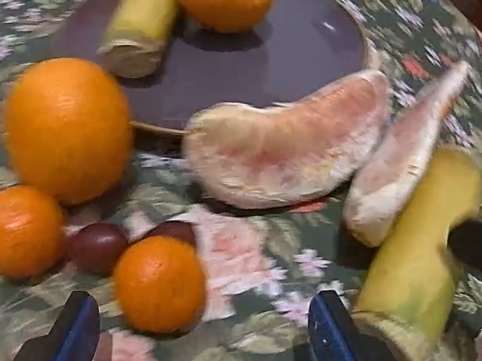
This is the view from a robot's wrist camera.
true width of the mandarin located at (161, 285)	33 mm
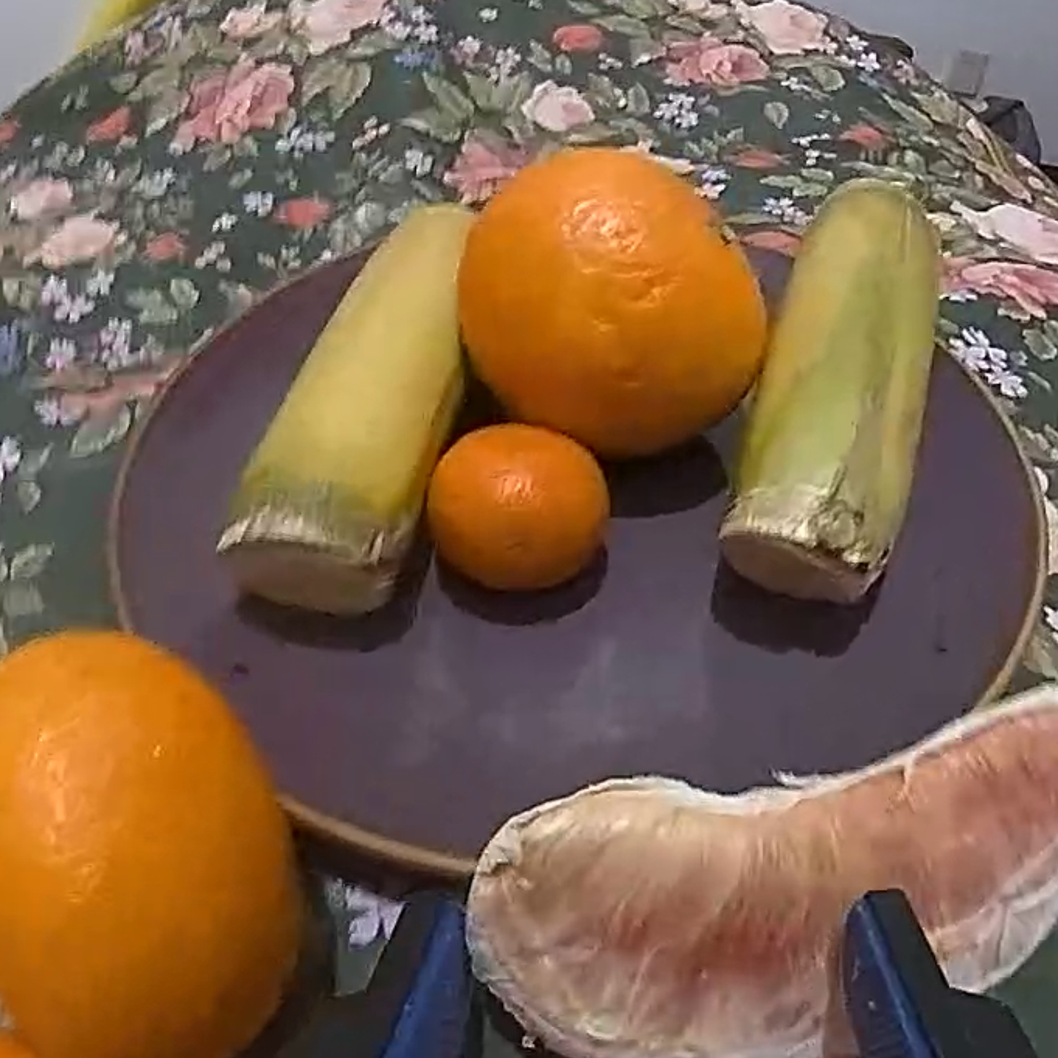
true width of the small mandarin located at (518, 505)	34 mm
